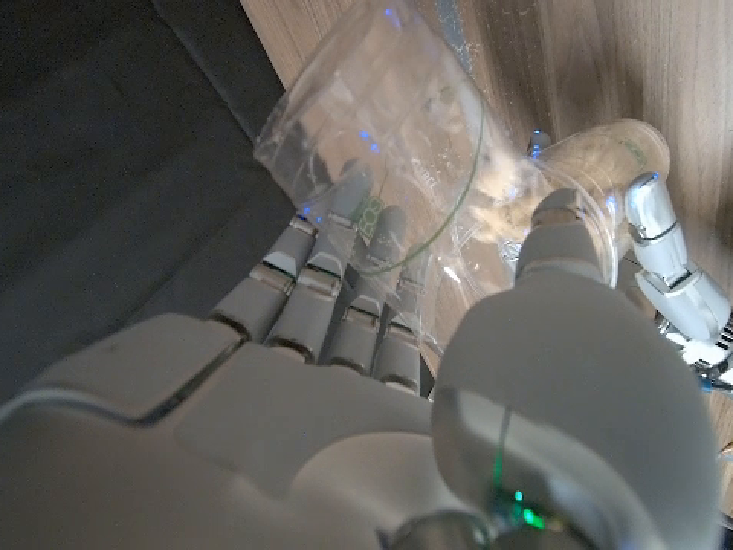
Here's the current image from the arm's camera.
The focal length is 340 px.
From the camera's point of view, is the spot at (458, 29) more than 20 cm away?

yes

What depth does the camera see the spot at (222, 210) at? (Unit: centimeters) Tell me briefly.

That's 45.5 cm.

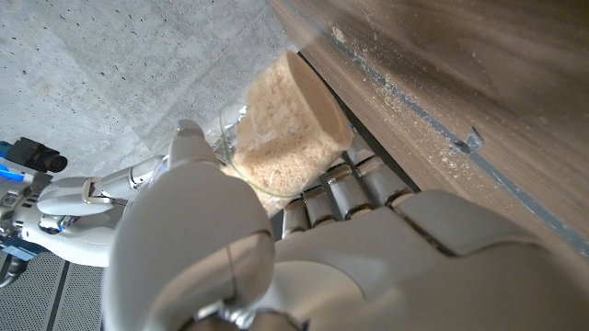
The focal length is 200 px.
From the camera's point of view, is the spot at (185, 33) more than 100 cm away?

no

What depth does the camera see the spot at (409, 116) at? (Unit: centimeters) Tell me briefly.

That's 25.2 cm.

